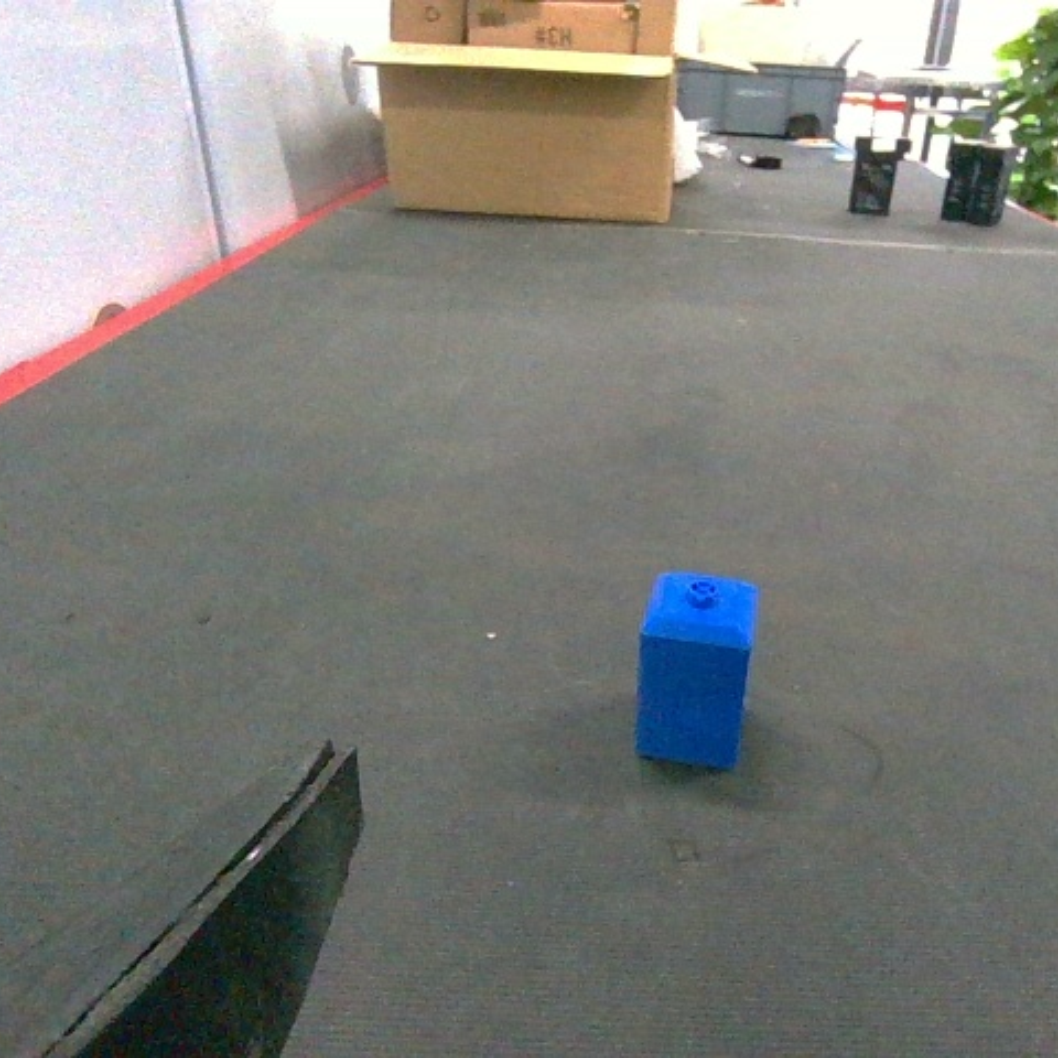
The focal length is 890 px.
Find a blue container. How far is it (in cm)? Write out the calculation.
Pixel: (702, 618)
Edge pixels: (680, 760), (706, 577)
Span in the image = sqrt((706 - 680)^2 + (760 - 577)^2) = 185 px
Real span: about 8.2 cm
Depth = focal length * real span / span in the image = 890 * 8.2 / 185 = 39.4 cm
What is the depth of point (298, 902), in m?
0.09
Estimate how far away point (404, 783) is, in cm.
37.2
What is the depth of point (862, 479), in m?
0.65
